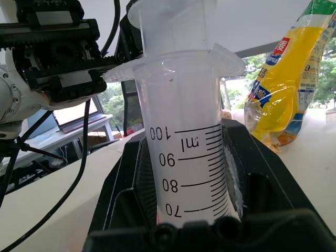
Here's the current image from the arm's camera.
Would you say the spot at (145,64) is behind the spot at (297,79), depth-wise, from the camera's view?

nope

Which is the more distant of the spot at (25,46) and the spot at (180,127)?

the spot at (25,46)

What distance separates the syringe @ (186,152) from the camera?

7.5 centimetres

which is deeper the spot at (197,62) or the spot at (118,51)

the spot at (118,51)

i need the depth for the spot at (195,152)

7.5 centimetres

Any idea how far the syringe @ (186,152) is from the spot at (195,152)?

0.3 centimetres

